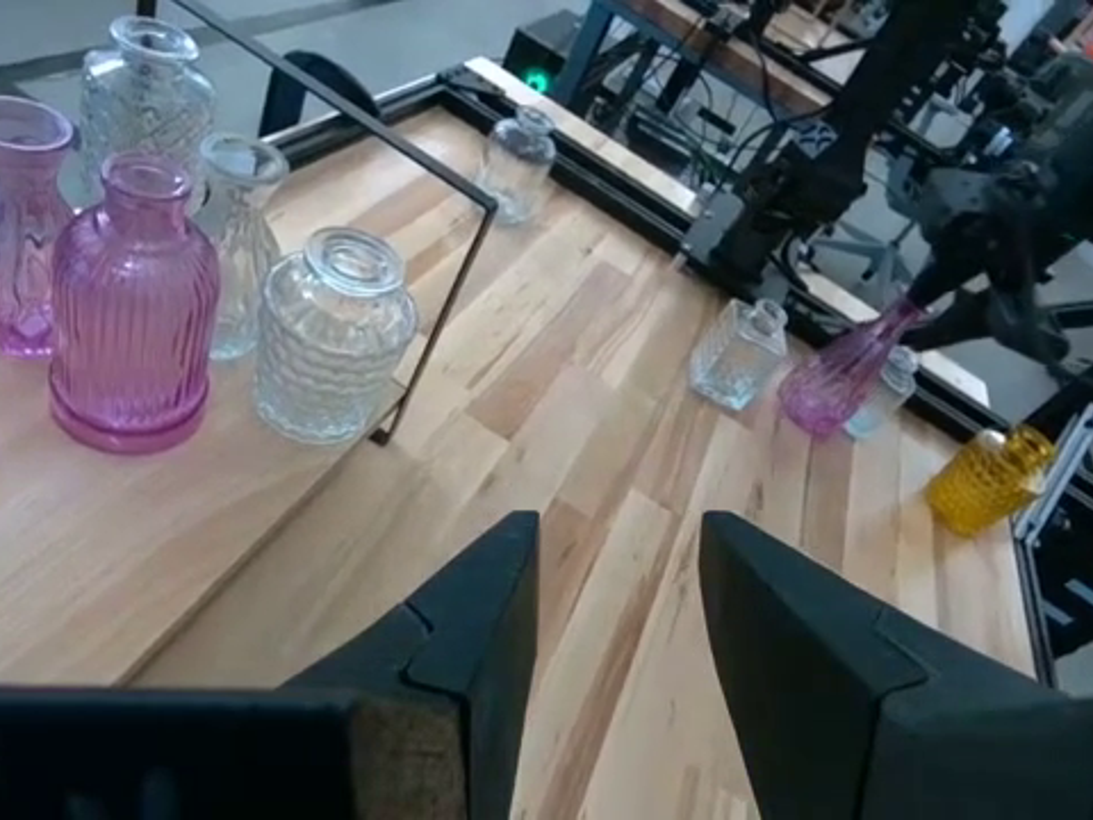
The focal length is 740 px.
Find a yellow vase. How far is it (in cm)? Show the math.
Pixel: (984, 486)
Edge pixels: (946, 525), (1038, 433)
Apparent size = √((1038 − 946)² + (525 − 433)²) = 130 px
Physical size ≈ 11.1 cm
Depth = focal length × physical size ÷ apparent size = 740 × 11.1 ÷ 130 = 63.2 cm
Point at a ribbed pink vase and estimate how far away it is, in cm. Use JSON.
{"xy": [135, 260], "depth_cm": 27.9}
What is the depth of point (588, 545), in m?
0.476
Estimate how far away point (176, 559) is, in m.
0.312
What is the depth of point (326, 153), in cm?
64.1
